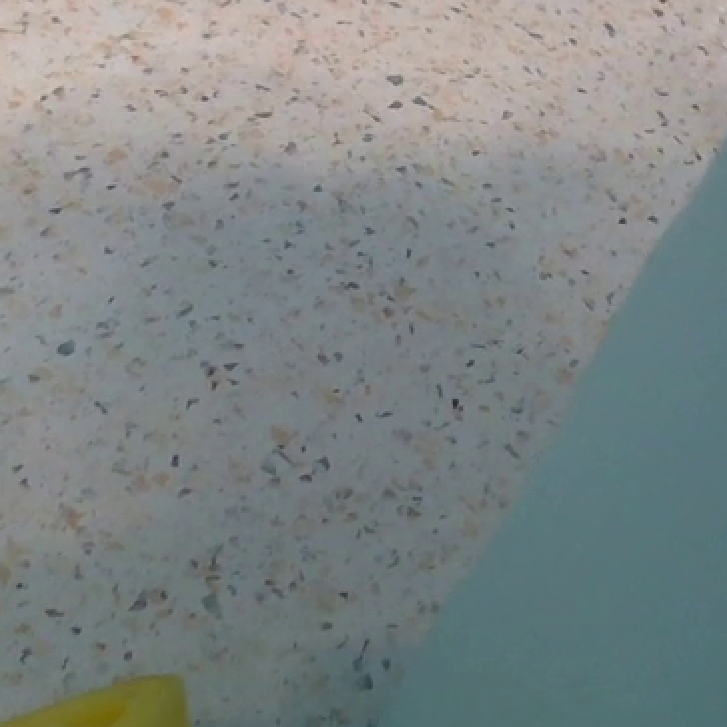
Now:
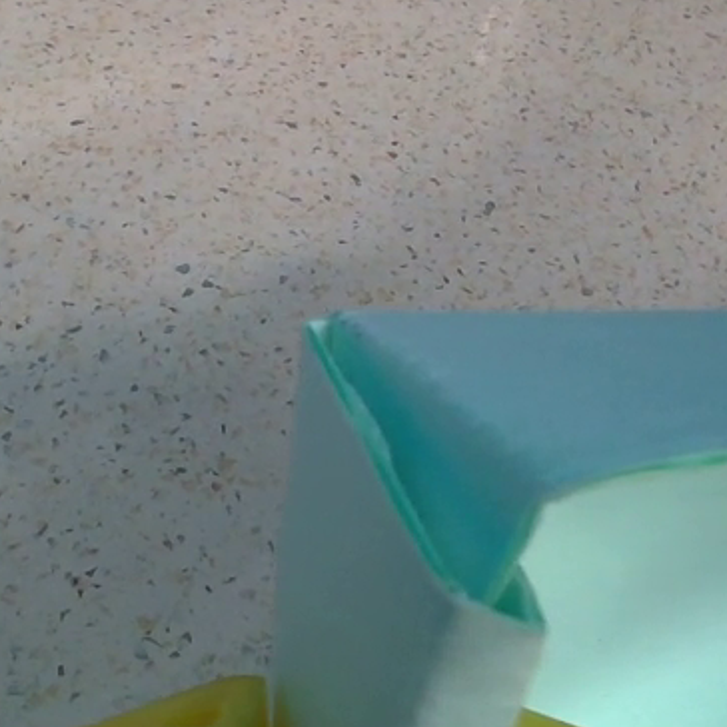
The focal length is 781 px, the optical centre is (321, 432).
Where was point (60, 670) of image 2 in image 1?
[175, 460]
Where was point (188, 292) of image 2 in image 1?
[397, 105]
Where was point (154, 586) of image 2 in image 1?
[298, 399]
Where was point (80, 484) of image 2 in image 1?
[238, 273]
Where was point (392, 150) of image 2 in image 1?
[658, 7]
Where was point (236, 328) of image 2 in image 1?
[444, 153]
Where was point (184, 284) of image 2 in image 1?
[394, 96]
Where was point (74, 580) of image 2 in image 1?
[210, 370]
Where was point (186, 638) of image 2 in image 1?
[323, 463]
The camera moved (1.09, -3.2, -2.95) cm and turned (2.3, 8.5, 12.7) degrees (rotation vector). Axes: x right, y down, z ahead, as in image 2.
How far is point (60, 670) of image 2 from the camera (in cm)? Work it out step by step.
In image 1: (175, 460)
Lens distortion: small
Corrected for the turn = (175, 460) rotated by (-2.3, -8.5, -12.7) degrees = (65, 539)
Shift in y = 539 − 670 = -131 px
Pixels from centre = 539 − 432 = 107 px
Depth = (focal length × move down − pixels from centre × move ahead) ÷ shift = (781 × (-3.2) − 107 × (-2.95)) ÷ (-131) = (-2499.2 − (-315.65)) ÷ (-131) = -2183.55 ÷ (-131) = 16.7 cm
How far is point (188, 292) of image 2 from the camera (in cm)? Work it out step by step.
In image 1: (397, 105)
Lens distortion: small
Corrected for the turn = (397, 105) rotated by (-2.3, -8.5, -12.7) degrees = (212, 144)
Shift in y = 144 − 292 = -148 px
Pixels from centre = 144 − 432 = -288 px
Depth = (focal length × move down − pixels from centre × move ahead) ÷ shift = (781 × (-3.2) − (-288) × (-2.95)) ÷ (-148) = (-2499.2 − 849.6) ÷ (-148) = -3348.8 ÷ (-148) = 22.6 cm
